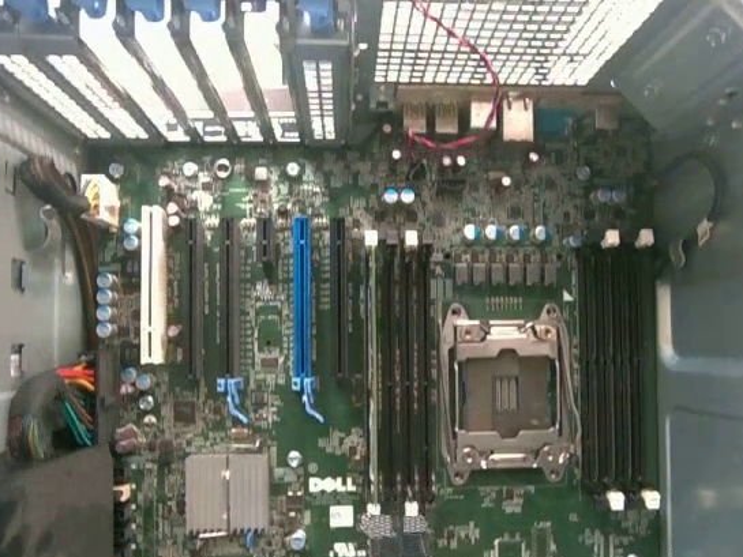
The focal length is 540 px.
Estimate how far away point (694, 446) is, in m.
0.287
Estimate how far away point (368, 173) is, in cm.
31.4
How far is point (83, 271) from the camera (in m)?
0.298
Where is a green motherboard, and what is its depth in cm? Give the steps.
Pixel: (412, 239)
Endpoints: (123, 393), (580, 369)
Size in pixels = sqrt((580 - 123)**2 + (393 - 369)**2) = 458 px
Physical size ~ 26.1 cm
Depth = focal length * physical size / size in pixels = 540 * 26.1 / 458 = 30.8 cm
